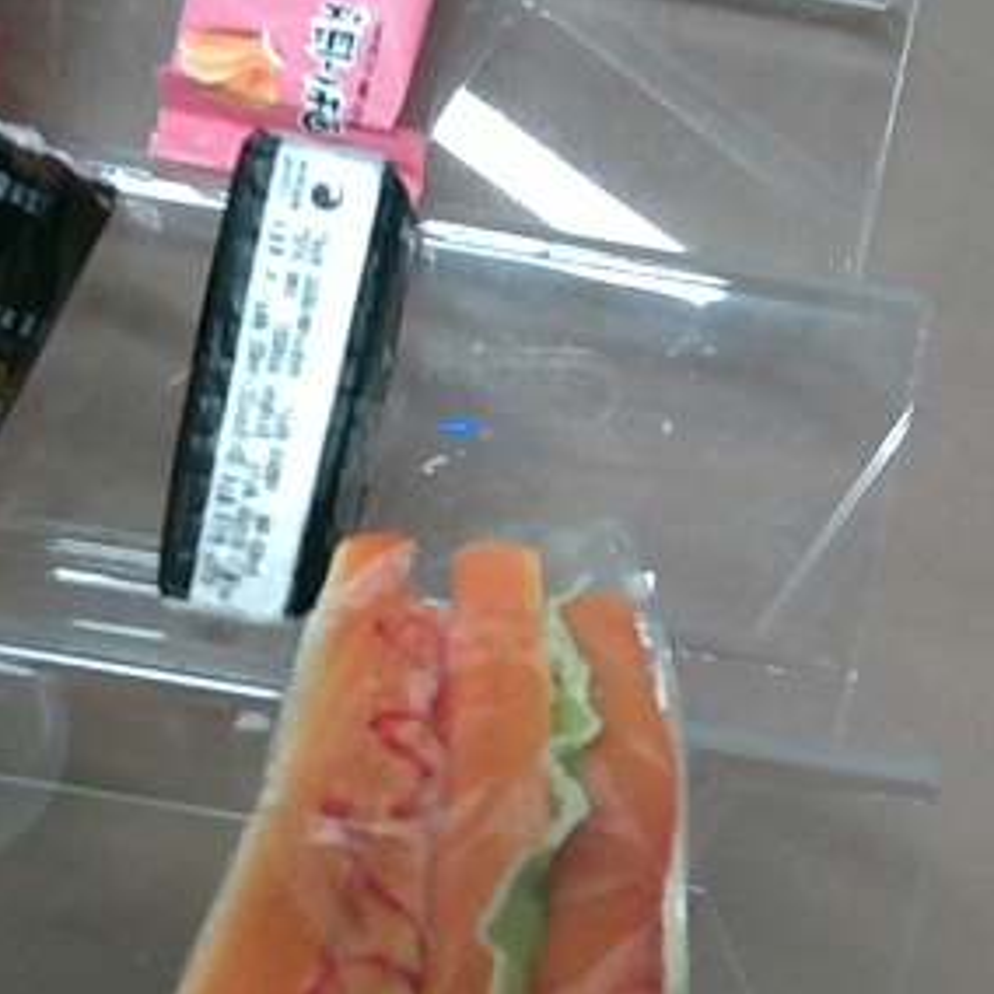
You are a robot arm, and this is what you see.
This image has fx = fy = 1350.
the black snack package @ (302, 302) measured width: 2.9 centimeters
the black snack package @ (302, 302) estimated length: 7.3 centimeters
